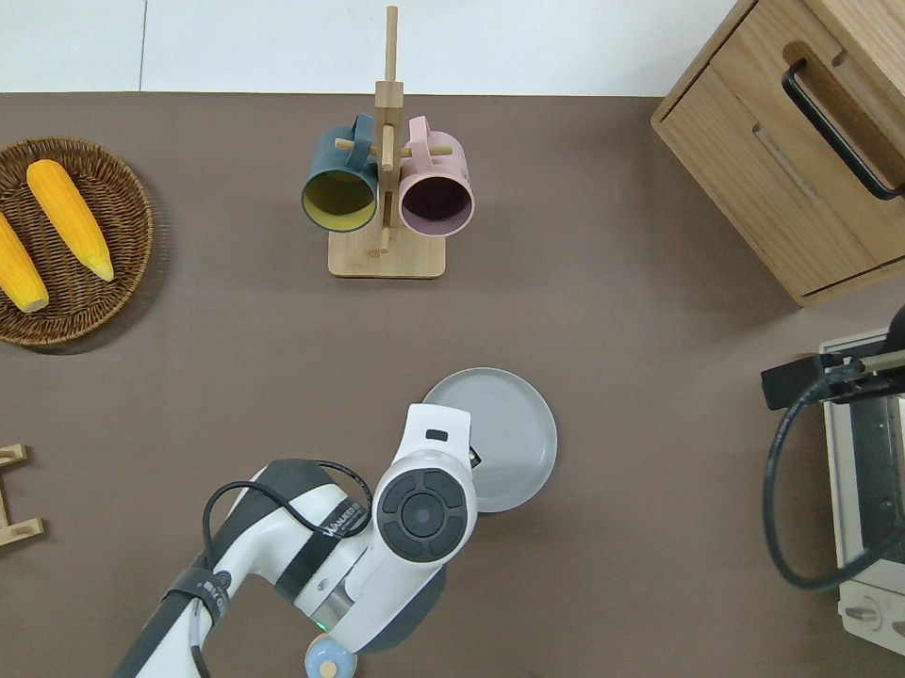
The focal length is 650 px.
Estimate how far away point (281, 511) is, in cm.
52.2
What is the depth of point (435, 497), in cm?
49.0
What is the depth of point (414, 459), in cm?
52.2
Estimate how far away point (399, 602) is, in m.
0.51
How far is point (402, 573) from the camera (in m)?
0.49
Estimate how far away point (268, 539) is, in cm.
51.3
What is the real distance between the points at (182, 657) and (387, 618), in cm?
15.7
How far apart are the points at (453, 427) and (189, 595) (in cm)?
28.7
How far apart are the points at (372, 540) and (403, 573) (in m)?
0.03
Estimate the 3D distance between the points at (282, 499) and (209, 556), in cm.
7.1
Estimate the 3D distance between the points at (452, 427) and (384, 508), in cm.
17.2
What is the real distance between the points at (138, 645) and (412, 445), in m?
0.29
